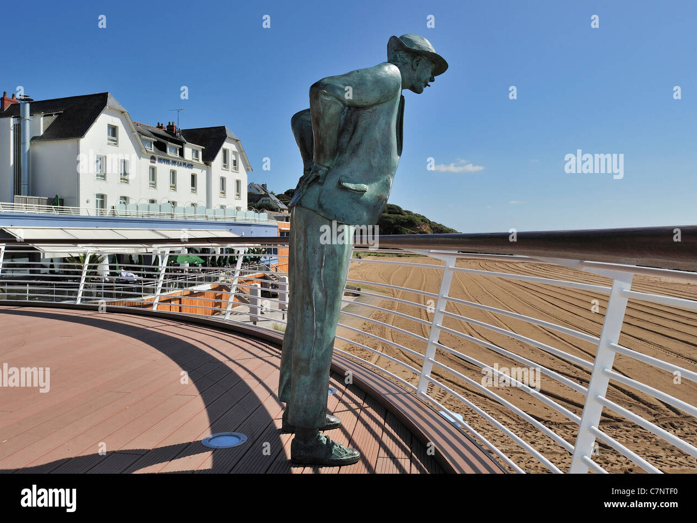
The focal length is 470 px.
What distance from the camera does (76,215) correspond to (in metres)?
21.6

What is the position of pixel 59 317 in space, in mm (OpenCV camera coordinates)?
(-3047, 588, 4920)

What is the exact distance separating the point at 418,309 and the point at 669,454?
1451cm

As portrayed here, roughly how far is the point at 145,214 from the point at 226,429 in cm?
2603

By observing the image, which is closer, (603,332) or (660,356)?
(603,332)

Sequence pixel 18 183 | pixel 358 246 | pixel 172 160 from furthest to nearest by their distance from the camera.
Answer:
pixel 172 160
pixel 18 183
pixel 358 246

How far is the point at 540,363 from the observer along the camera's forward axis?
386 inches

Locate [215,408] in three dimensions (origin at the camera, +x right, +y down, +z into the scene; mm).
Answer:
(-668, 739, 2351)

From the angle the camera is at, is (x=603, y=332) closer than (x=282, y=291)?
Yes

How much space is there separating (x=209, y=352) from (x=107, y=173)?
89.9 ft

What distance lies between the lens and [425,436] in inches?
74.8

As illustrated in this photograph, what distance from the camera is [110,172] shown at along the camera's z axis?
27260mm

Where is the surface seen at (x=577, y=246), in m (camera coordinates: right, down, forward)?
(0.54, -0.04, 1.10)

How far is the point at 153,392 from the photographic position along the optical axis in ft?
8.48

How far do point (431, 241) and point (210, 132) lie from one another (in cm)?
3920

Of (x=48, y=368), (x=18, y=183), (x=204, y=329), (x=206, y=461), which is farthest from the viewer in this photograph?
(x=18, y=183)

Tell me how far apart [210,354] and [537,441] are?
419 cm

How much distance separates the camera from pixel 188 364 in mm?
3156

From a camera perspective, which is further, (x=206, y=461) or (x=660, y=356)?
(x=660, y=356)

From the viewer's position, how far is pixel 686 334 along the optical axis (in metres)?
12.0

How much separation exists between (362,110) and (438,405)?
58.1 inches

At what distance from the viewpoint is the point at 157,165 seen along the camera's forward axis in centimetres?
3121

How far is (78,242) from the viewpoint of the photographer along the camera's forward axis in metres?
5.15
